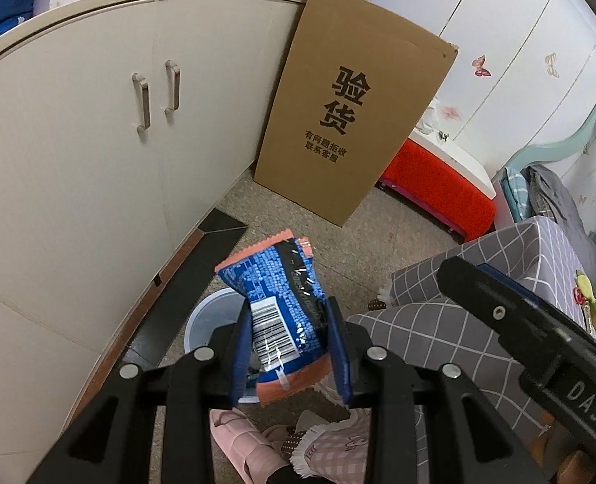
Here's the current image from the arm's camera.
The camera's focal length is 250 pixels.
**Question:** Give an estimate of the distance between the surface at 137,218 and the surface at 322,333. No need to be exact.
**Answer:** 491 millimetres

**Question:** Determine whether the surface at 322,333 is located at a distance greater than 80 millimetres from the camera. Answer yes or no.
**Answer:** yes

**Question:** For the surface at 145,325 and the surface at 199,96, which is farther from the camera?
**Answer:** the surface at 145,325

